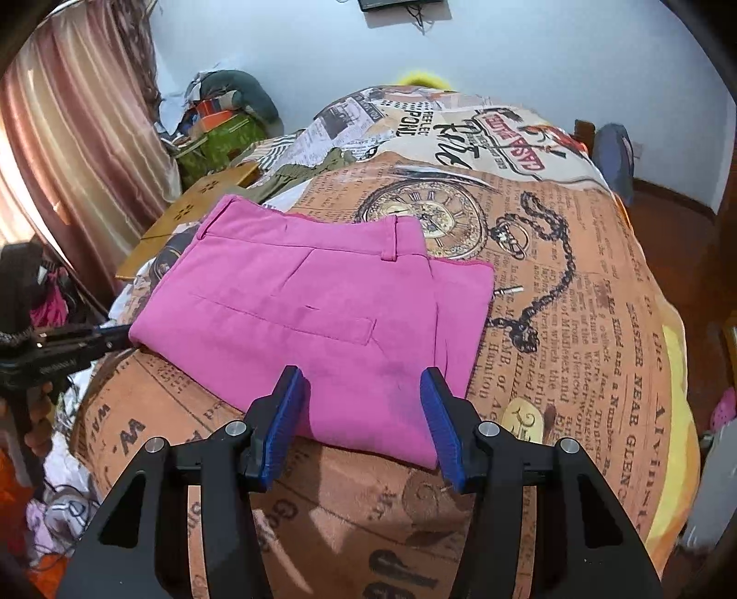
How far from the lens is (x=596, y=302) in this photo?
0.173 metres

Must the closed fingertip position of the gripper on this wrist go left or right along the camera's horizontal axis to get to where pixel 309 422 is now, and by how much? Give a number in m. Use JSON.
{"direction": "left", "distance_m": 0.022}

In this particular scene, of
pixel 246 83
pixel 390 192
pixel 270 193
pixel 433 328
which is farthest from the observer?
pixel 246 83

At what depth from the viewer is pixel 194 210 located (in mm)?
690

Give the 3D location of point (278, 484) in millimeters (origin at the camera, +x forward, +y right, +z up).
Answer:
(95, -33, -72)

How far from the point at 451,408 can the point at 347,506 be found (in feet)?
0.182

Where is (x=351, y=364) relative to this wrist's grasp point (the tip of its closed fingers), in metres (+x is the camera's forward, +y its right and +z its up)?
(0.000, -0.005, 0.009)

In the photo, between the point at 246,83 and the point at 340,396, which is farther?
the point at 246,83

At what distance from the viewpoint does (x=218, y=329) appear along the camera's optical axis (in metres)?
0.146

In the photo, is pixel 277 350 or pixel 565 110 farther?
pixel 565 110

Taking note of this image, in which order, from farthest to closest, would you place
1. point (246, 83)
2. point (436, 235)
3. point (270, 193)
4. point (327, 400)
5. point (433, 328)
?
point (246, 83) → point (270, 193) → point (436, 235) → point (433, 328) → point (327, 400)

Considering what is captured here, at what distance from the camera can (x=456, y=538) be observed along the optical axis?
0.078 metres

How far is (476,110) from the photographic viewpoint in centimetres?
49.1

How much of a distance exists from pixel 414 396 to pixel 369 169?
0.967 feet

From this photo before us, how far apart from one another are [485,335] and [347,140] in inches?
22.78

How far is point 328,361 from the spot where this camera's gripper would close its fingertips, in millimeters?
19

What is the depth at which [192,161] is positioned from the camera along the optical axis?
4.398 feet

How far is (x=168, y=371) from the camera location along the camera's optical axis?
14.4 cm

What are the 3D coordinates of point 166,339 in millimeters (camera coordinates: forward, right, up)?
(147, -121, -21)

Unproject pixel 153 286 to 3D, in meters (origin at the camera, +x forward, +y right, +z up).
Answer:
(0.403, -0.363, 0.033)

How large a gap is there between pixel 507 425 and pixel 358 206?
0.809ft

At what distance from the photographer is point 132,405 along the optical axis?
0.121 m

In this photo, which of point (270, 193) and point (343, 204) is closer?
point (343, 204)

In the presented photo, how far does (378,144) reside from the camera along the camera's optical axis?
39.6 cm

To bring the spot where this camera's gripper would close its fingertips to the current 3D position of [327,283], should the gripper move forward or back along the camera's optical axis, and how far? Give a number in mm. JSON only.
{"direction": "forward", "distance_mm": 37}

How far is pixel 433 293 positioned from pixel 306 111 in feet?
5.680

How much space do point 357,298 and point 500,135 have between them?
0.455 m
